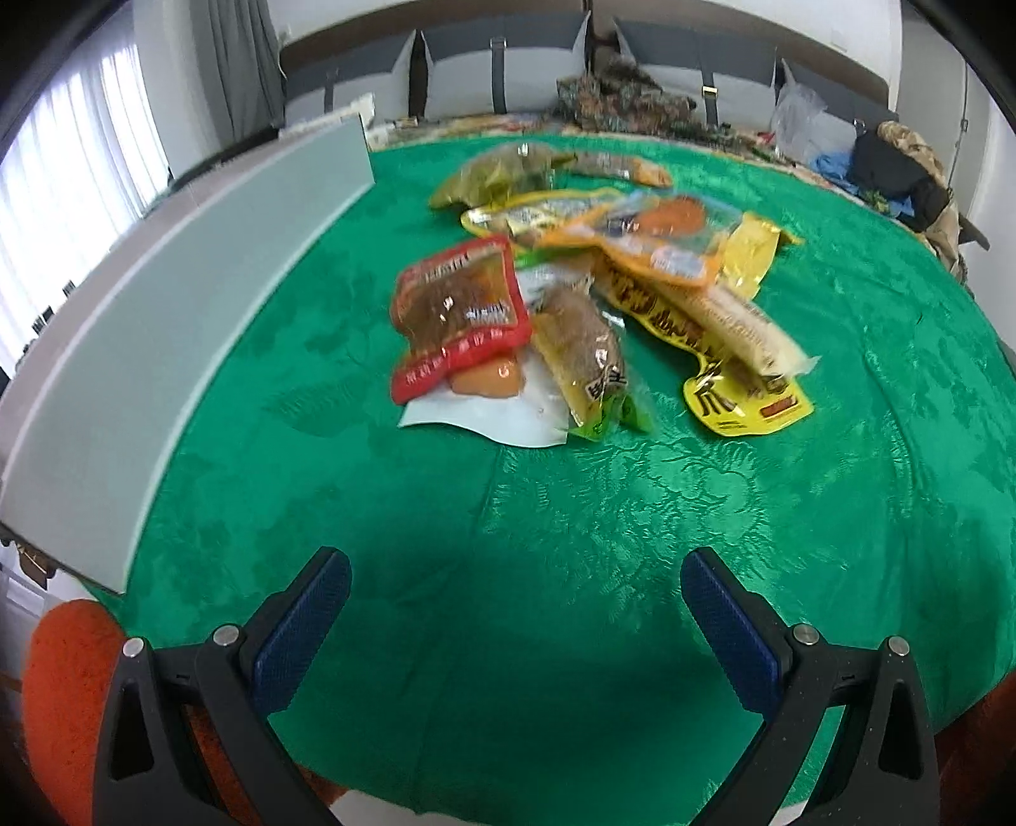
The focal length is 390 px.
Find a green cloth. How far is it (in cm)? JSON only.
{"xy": [516, 663], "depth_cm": 11.3}
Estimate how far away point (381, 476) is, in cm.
15.8
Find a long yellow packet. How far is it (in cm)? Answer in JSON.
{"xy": [728, 397], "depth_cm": 16.4}
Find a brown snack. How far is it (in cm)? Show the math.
Location: (499, 377)
Edges: (459, 394), (520, 371)
Span in pixels = √((520 − 459)² + (394 − 371)²) = 65 px
Physical span ≈ 2.9 cm
Depth = focal length × physical span / span in pixels = 390 × 2.9 / 65 = 17.4 cm
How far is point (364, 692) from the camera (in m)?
0.108
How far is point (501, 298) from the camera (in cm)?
17.5
